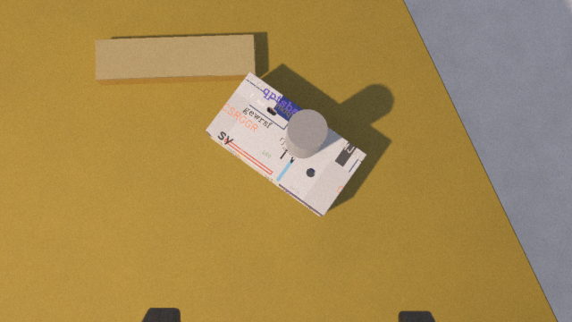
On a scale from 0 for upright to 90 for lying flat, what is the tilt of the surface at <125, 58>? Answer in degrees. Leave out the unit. 90
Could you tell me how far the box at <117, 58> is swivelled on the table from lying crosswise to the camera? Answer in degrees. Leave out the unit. 3
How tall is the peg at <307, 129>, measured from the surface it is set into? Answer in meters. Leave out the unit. 0.06
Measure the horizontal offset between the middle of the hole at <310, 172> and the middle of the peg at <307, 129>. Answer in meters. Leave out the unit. 0.03
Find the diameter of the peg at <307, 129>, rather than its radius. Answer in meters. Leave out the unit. 0.03
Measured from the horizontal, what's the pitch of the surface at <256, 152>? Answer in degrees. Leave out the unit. 0
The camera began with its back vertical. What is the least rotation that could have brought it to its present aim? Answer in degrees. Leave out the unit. 83
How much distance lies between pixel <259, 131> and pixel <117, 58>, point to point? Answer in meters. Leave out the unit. 0.16
